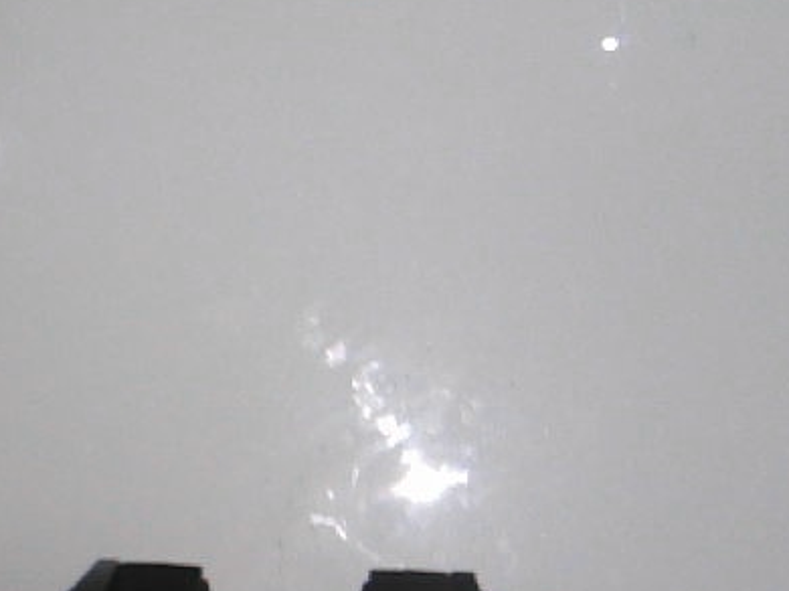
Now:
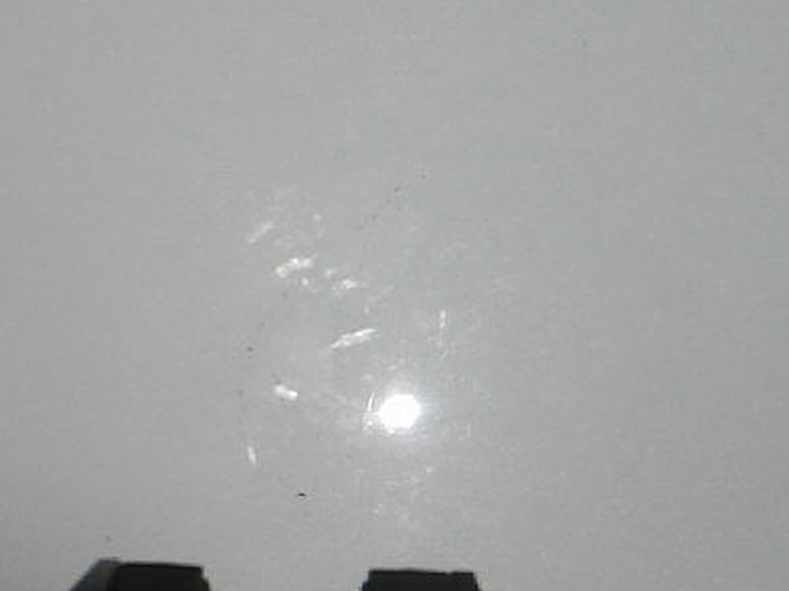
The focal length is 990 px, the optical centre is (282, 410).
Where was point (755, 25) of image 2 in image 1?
[769, 193]
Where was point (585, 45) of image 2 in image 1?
[607, 210]
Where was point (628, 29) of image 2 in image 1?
[647, 195]
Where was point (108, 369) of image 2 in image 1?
[158, 518]
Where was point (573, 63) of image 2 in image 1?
[596, 227]
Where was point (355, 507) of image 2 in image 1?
out of view
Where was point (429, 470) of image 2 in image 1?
out of view
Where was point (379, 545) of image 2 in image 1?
out of view
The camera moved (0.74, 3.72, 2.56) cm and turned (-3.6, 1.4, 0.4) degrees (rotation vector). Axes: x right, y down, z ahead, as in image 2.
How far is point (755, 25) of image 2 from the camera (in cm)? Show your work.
In image 1: (769, 193)
Lens distortion: small
Without the rotation = (769, 193) rotated by (3.6, -1.4, -0.4) degrees = (745, 126)
Shift in y = 126 − 25 = 101 px
Pixels from centre = 126 − 410 = -284 px
Depth = (focal length × move down − pixels from centre × move ahead) / shift = (990 × 3.72 − (-284) × 2.56) / 101 = (3682.8 − (-727.04)) / 101 = 4409.84 / 101 = 43.7 cm
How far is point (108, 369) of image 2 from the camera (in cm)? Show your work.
In image 1: (158, 518)
Lens distortion: small
Without the rotation = (158, 518) rotated by (3.6, -1.4, -0.4) degrees = (135, 457)
Shift in y = 457 − 369 = 88 px
Pixels from centre = 457 − 410 = 47 px
Depth = (focal length × move down − pixels from centre × move ahead) / shift = (990 × 3.72 − 47 × 2.56) / 88 = (3682.8 − 120.32) / 88 = 3562.48 / 88 = 40.5 cm
